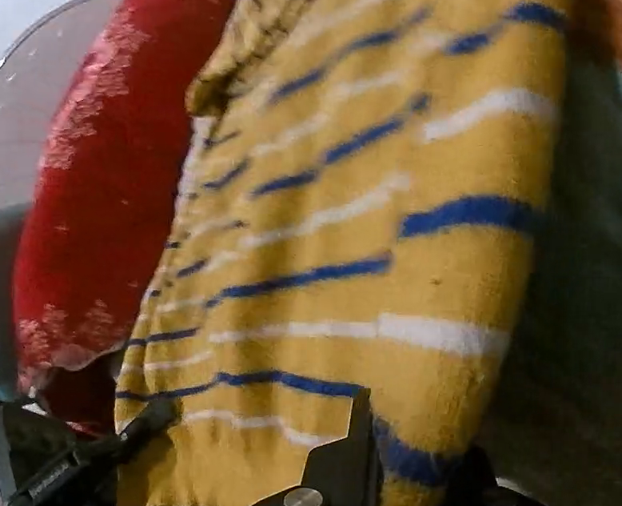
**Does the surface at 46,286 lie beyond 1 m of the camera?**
no

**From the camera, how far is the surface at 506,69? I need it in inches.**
3.6 in

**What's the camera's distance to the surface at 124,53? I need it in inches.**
25.6 in

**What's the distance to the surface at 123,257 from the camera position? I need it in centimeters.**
66.1 cm

